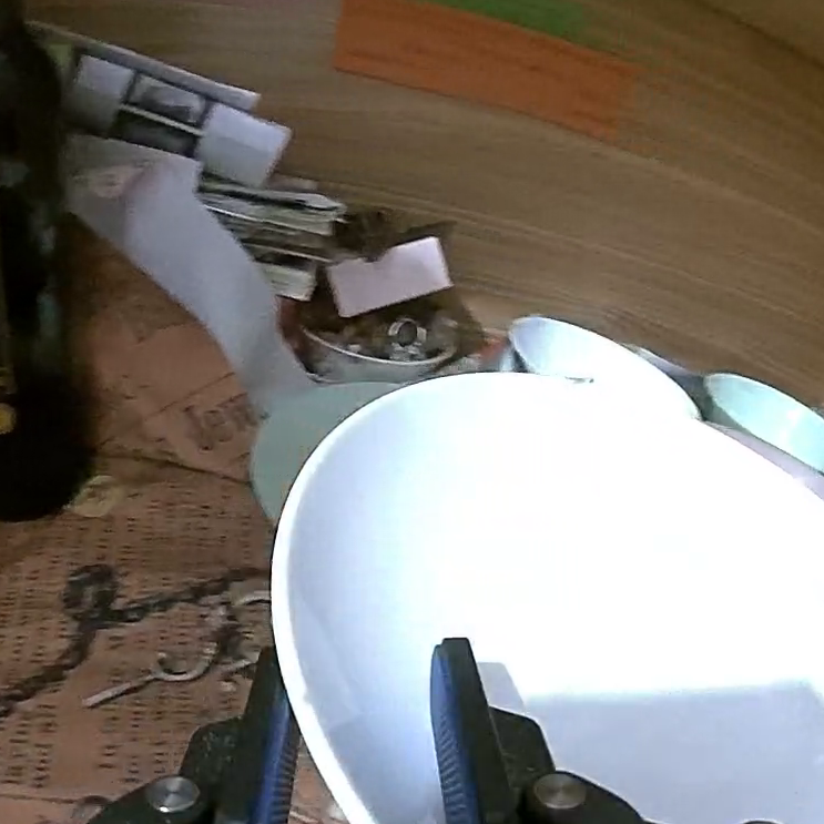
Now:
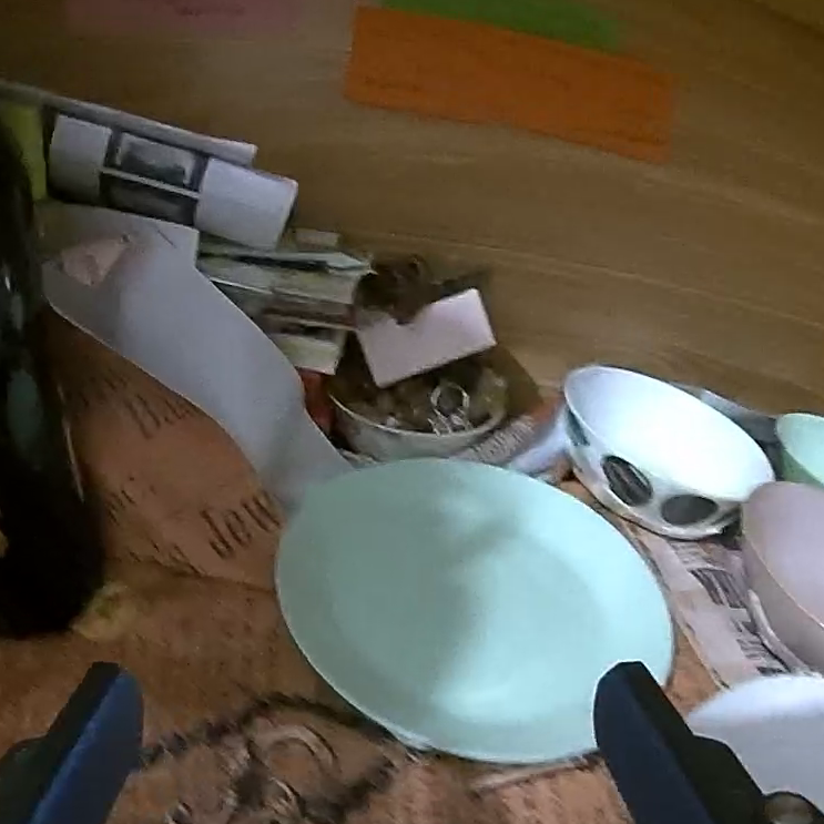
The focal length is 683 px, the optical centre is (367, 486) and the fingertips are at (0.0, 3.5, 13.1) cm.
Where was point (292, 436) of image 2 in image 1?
[268, 351]
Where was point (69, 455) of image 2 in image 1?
[70, 353]
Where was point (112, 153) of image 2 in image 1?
[130, 91]
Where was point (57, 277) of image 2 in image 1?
[79, 191]
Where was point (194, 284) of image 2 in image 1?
[194, 210]
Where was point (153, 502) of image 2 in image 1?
[143, 399]
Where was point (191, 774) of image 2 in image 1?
[174, 628]
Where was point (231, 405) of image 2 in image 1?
[220, 317]
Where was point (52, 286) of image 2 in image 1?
[75, 198]
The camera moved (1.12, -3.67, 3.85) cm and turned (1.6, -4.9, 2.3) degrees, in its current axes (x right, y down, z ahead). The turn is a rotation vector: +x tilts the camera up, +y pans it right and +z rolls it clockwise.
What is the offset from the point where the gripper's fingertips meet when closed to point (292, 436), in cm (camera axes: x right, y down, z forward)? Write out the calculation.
In image 1: (268, 351)
Lens distortion: small
With the camera's turn undone = (268, 351) rotated by (-1.6, 4.9, -2.3) degrees = (323, 375)
Shift in y = 375 − 436 = -61 px
Pixels from centre = 375 − 486 = -111 px
Depth = (focal length × move down − pixels from centre × move ahead) ÷ shift = (683 × (-3.67) − (-111) × 3.85) ÷ (-61) = (-2506.61 − (-427.35)) ÷ (-61) = -2079.26 ÷ (-61) = 34.1 cm
Right of the camera = (x − centre x) × depth ÷ focal length = (292 − 367) × 34.1 ÷ 683 = -3.7 cm
Down from the camera = (y − centre y) × depth ÷ focal length = (436 − 486) × 34.1 ÷ 683 = -2.5 cm
Offset = (right, down, depth) − fingertips = (-3.7, -2.5, 34.1) − (0.0, 3.5, 13.1) = (-3.7, -6.0, 21.0) cm
Between the fingers? no
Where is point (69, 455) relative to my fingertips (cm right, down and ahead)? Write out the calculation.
In image 1: (70, 353)
Lens distortion: too large to triangulate
Estimated depth ≈ 25.7 cm
Right of the camera ≈ -12.1 cm
Down from the camera ≈ -1.3 cm
Offset = (right, down, depth) − fingertips = (-12.1, -1.3, 25.7) − (0.0, 3.5, 13.1) = (-12.1, -4.8, 12.6) cm
Between the fingers? no
